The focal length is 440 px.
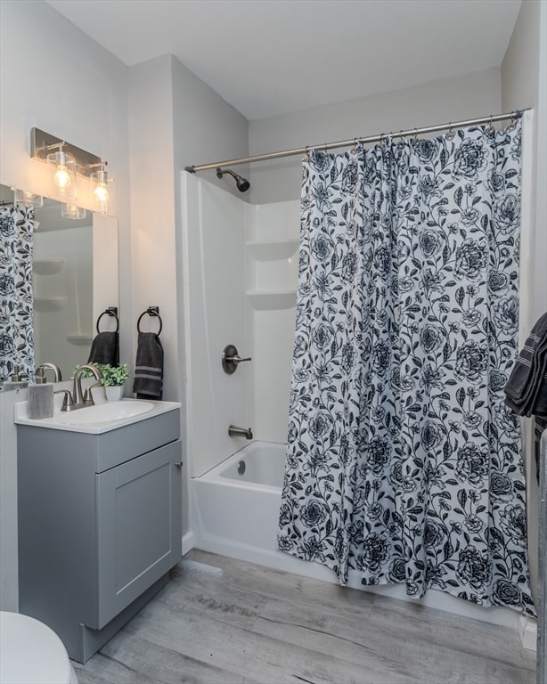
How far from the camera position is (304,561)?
2219mm

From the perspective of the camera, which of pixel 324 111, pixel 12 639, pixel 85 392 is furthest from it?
pixel 324 111

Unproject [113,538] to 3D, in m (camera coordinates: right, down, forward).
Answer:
(-0.63, 0.78, 1.73)

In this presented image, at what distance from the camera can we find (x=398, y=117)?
2691mm

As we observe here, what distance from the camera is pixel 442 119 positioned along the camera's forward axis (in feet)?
8.52

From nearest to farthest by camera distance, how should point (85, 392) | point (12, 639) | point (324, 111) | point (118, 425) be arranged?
point (12, 639) < point (118, 425) < point (85, 392) < point (324, 111)

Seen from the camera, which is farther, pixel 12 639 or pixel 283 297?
pixel 283 297

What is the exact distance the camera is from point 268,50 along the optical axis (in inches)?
89.0

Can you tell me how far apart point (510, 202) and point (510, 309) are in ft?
1.47

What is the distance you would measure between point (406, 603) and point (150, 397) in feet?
5.20

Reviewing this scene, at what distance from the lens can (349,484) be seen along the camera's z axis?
2.03 metres

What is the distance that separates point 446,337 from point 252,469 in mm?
1579

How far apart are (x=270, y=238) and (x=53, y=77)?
151 centimetres

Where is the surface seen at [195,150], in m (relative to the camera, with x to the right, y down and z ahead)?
(-0.44, -1.09, 2.48)

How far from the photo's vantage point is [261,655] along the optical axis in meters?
1.71

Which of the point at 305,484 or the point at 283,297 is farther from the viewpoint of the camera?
the point at 283,297

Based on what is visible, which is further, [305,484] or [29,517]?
[305,484]

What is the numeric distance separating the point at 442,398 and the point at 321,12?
5.99ft

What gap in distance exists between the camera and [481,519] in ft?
6.08

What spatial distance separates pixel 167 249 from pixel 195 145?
0.66 metres

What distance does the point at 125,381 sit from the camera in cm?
233

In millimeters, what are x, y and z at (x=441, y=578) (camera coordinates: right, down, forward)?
(748, 1054, 1939)

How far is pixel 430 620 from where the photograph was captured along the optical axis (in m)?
1.91
